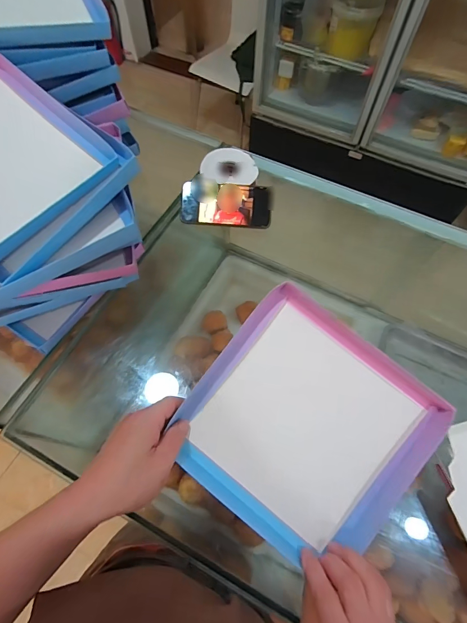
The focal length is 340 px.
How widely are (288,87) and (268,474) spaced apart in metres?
1.936

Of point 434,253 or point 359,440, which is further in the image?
point 434,253

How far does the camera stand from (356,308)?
2.958ft

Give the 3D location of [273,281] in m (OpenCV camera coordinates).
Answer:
(0.109, -0.082, 0.929)

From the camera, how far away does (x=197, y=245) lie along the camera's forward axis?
0.950 metres

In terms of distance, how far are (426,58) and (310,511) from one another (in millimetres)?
1636

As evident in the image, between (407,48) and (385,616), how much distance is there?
1662 millimetres

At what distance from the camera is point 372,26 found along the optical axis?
1400mm

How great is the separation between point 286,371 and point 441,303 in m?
1.110

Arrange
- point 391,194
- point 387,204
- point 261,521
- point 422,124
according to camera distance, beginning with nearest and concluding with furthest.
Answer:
point 261,521 → point 387,204 → point 422,124 → point 391,194

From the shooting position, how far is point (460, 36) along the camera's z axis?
1.226 meters

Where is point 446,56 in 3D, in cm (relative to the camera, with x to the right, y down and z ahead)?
(80.2, -96.1, 129.1)

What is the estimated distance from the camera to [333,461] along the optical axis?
1.288 ft

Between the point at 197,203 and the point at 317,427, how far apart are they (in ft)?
1.389

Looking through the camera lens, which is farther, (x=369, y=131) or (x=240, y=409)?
(x=369, y=131)

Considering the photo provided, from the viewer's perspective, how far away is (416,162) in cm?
164.8

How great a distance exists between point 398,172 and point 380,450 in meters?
1.697

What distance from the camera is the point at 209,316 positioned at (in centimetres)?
87.3

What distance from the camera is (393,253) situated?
140.7 centimetres

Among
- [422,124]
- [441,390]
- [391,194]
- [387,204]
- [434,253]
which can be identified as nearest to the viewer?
[387,204]

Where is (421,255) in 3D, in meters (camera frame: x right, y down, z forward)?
(0.726, -0.217, 1.327)

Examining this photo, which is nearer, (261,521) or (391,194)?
(261,521)

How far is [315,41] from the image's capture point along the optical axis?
1494 millimetres
